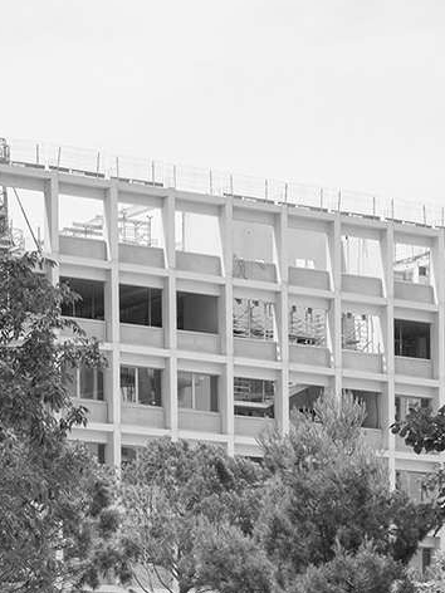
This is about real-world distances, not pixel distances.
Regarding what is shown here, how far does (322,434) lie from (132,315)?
3407 centimetres

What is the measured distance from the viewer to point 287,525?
38851 mm

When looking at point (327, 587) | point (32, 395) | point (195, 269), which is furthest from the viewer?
point (195, 269)

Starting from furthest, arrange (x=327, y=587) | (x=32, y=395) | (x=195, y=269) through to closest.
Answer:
(x=195, y=269) → (x=327, y=587) → (x=32, y=395)

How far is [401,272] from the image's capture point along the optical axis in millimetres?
76905

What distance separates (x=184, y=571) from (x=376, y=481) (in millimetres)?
13418

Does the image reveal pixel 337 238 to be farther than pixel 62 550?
Yes

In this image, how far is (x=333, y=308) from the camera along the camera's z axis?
246ft

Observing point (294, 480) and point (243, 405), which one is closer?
point (294, 480)

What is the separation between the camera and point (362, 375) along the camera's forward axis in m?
75.3

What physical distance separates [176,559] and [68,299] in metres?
29.3

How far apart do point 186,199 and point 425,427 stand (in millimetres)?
58586

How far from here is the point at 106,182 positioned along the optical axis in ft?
229

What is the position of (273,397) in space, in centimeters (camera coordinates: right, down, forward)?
(191, 381, 7391)

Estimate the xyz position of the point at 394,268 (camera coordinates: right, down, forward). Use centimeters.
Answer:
(665, -110, 7611)

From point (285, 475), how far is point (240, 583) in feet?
8.01

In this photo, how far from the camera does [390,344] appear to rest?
2982 inches

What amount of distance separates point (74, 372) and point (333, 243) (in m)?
50.2

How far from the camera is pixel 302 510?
3882 cm

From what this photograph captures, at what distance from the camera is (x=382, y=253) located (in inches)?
2971

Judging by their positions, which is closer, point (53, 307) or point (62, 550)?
point (53, 307)

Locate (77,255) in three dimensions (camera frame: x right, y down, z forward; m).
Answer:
(-5.12, -1.44, 69.72)

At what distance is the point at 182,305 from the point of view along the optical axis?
73.9 m
